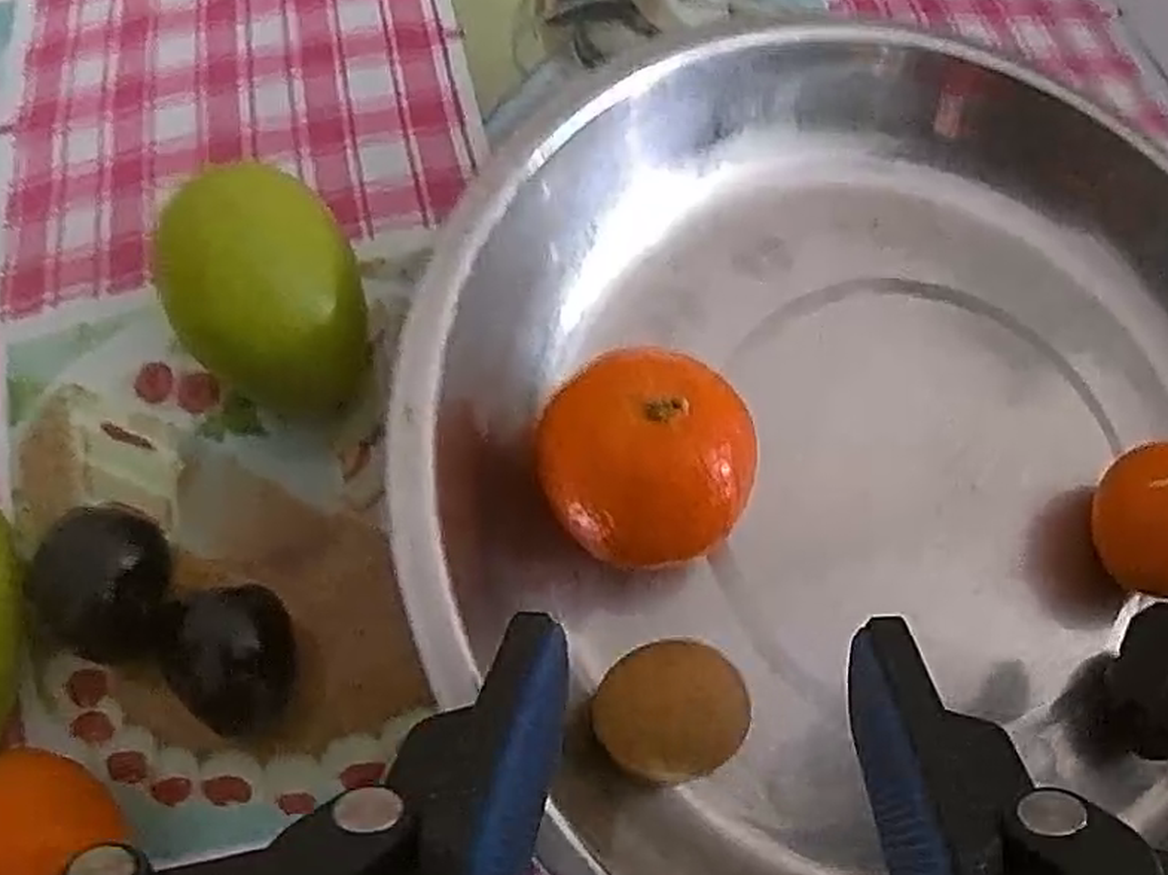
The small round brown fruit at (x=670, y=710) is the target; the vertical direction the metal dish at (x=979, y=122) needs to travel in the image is down.
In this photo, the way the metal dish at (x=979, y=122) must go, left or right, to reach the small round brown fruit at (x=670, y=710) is left.
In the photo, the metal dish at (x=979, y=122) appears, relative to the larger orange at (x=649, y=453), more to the right.
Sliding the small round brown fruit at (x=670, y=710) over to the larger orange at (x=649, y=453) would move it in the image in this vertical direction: up.
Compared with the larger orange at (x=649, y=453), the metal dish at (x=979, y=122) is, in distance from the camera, farther.
